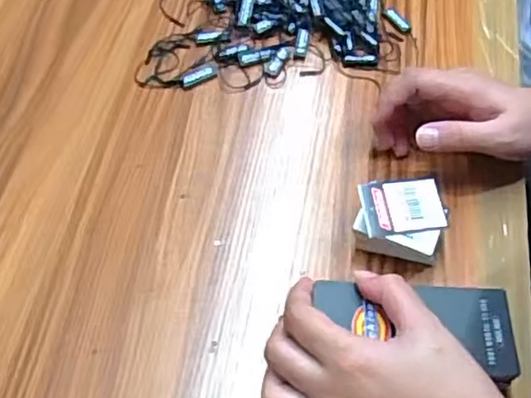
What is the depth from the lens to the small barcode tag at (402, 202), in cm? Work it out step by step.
Opposite edges: (361, 206), (442, 201)
Real span parallel to the image plane ≈ 5.0 cm
Apparent span = √((442 − 361)² + (206 − 201)²) = 81 px
Focal length ≈ 630 px
Distance from the camera = focal length × real span ÷ apparent span = 630 × 5.0 ÷ 81 = 38.9 cm
